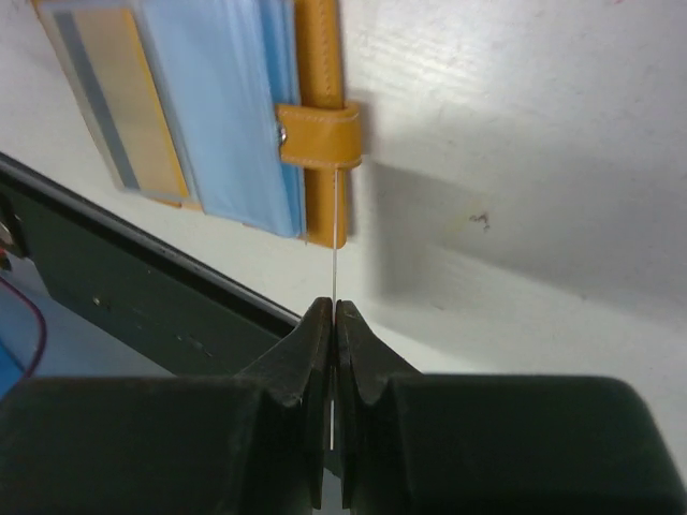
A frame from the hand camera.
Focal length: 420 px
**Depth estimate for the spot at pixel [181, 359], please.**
~35.1 centimeters.

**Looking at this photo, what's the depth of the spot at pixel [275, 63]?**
~14.4 centimeters.

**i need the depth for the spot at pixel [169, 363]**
~37.0 centimeters.

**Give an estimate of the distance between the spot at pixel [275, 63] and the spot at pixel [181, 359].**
~28.0 centimeters.

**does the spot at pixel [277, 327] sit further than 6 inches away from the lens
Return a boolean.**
True

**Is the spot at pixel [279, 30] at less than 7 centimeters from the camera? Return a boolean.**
False

